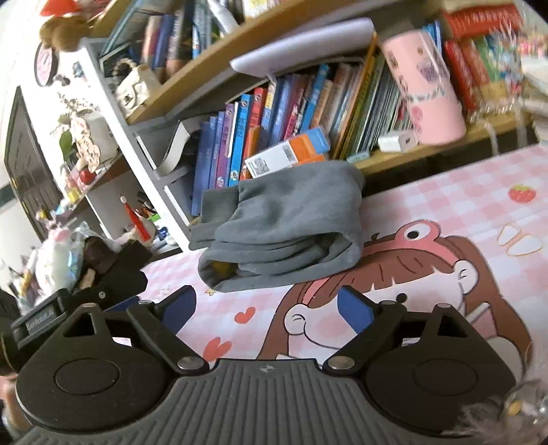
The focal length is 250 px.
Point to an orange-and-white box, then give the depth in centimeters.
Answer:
[288,154], 40.5 centimeters

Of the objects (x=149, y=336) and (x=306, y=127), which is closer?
(x=149, y=336)

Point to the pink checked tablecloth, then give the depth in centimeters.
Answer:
[462, 205], 21.5 centimeters

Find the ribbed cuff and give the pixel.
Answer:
(219, 205)

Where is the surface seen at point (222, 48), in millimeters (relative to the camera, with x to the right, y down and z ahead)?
(-69, -292, 337)

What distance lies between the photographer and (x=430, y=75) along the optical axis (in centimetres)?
23.8

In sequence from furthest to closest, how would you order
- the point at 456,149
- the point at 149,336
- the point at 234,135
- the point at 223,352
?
the point at 234,135
the point at 456,149
the point at 223,352
the point at 149,336

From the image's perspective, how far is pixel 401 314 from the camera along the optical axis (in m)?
0.077

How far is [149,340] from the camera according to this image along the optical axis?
64 millimetres

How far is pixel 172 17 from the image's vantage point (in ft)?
1.212

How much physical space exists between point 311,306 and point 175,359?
0.178 m

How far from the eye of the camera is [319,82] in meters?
0.371

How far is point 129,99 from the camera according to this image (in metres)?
0.432

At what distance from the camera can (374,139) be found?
0.383m

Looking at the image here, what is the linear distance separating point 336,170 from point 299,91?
7.57 inches

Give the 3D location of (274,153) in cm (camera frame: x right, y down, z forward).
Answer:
(1.7, -12.3, 41.2)

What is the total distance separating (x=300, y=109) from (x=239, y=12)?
227 millimetres

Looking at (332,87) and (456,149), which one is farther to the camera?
(332,87)

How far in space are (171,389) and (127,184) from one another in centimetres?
100.7

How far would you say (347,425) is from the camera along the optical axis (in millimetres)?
36
